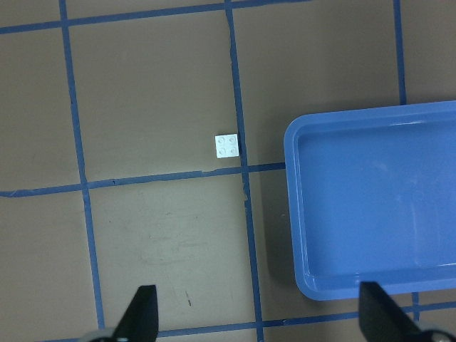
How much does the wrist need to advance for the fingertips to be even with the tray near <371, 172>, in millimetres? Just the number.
334
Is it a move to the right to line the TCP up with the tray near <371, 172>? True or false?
true
